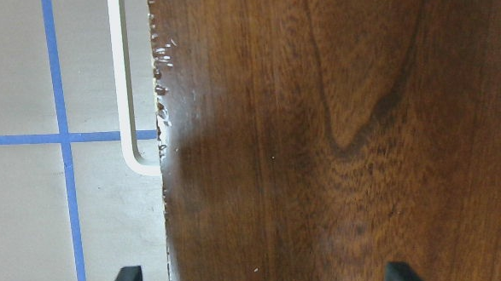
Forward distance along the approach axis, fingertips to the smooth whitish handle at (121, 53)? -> 10.6 centimetres along the approach axis.
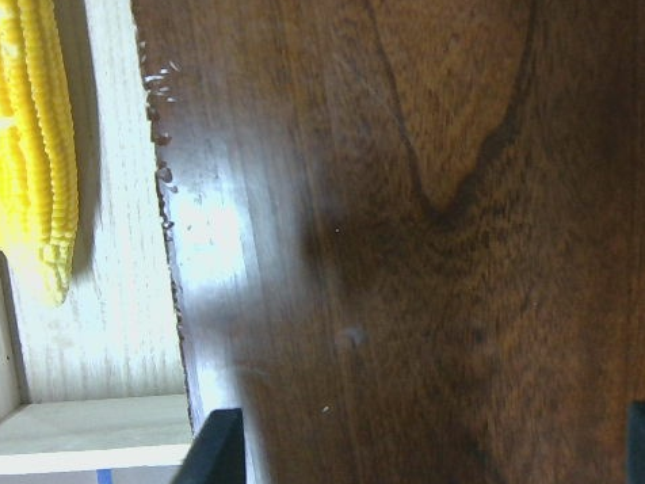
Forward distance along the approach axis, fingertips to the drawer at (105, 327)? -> 14.7 centimetres along the approach axis.
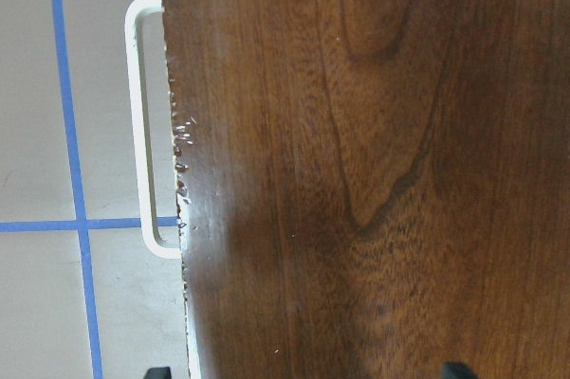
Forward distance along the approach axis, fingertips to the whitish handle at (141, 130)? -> 13.0 centimetres along the approach axis.
